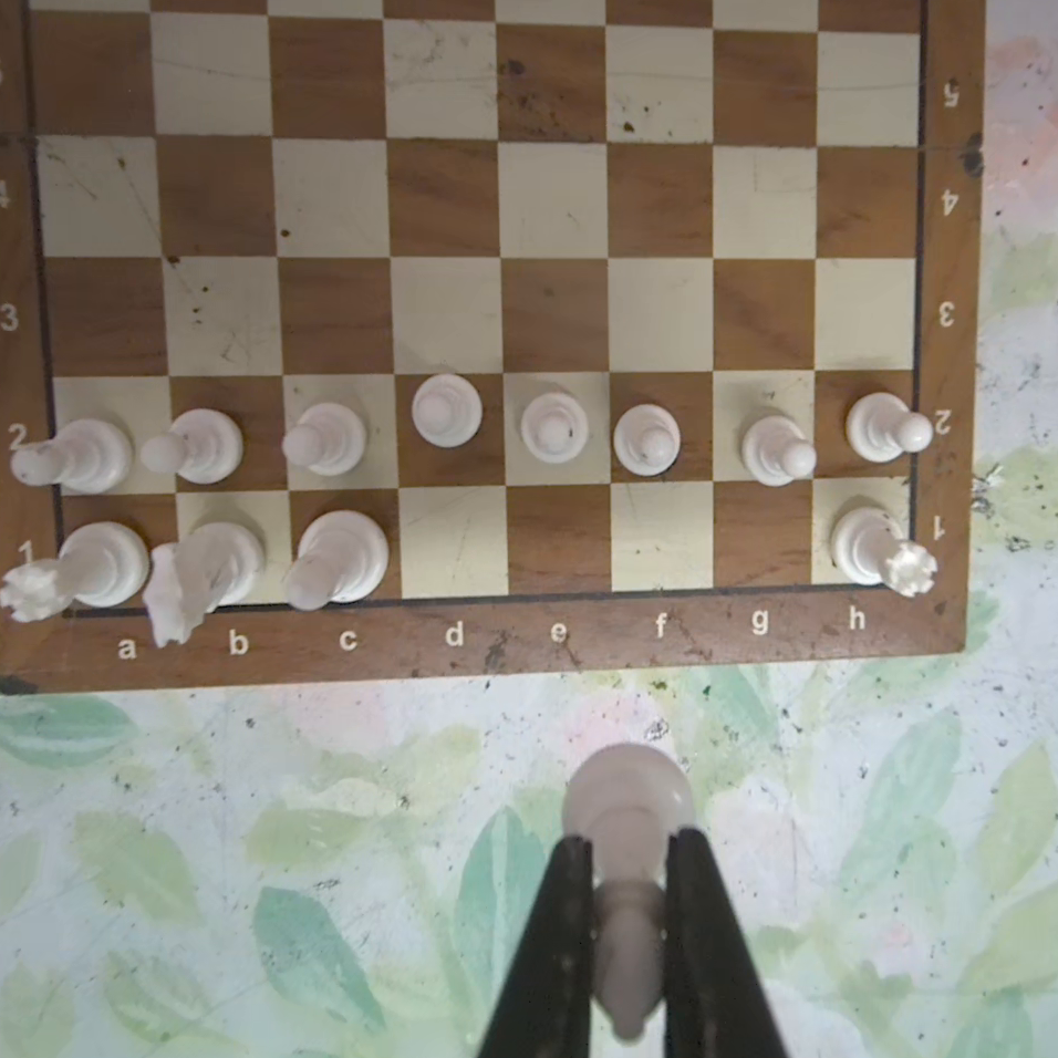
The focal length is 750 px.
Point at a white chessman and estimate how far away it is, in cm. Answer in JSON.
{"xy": [205, 571], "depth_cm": 16.0}
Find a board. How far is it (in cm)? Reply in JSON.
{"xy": [366, 128], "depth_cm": 17.3}
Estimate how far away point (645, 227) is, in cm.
18.0
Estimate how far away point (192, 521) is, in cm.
17.6
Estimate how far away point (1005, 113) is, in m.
0.201
